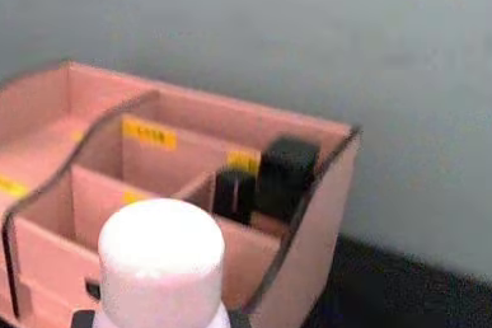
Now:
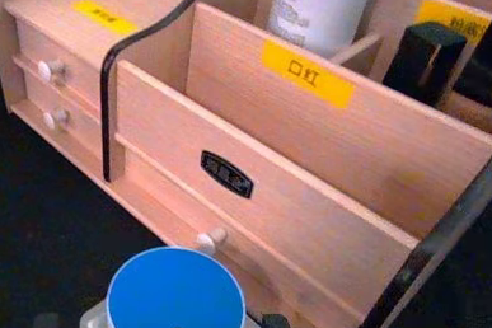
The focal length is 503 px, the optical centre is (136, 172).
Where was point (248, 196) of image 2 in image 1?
hidden
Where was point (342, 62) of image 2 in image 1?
[183, 198]
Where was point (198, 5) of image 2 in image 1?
[74, 168]
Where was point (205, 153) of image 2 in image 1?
[88, 281]
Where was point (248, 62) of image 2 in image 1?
[116, 207]
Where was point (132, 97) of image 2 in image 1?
[29, 245]
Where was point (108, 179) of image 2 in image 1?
[18, 316]
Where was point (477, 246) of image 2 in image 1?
[316, 323]
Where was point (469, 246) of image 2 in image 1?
[310, 323]
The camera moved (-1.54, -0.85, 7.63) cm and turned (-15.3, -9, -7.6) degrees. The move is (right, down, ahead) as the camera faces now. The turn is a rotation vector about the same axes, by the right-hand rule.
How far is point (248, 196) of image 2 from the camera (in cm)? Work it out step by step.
Match in image 1: hidden, so can't triangulate
Estimated depth ~ 22.1 cm
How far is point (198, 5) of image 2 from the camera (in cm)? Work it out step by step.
Match in image 1: (74, 168)
Lens distortion: small
With the camera's turn undone = (74, 168) rotated by (15.3, 9, 7.6) degrees = (163, 27)
Shift in x = 163 - 198 = -35 px
Pixels from centre = 163 - 136 = 27 px
Depth = (focal length * move right - pixels from centre * move ahead) / shift = (503 * (-1.54) - 27 * 7.63) / (-35) = (-774.62 - 206.01) / (-35) = -980.63 / (-35) = 28.0 cm
